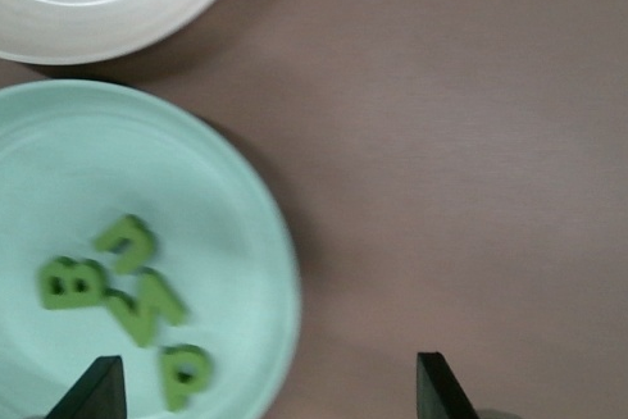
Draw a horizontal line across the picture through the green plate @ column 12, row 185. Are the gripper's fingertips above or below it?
Below.
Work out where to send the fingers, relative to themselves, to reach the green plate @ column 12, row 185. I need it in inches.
Left: 5.1 inches, then up: 1.9 inches, then forward: 3.3 inches.
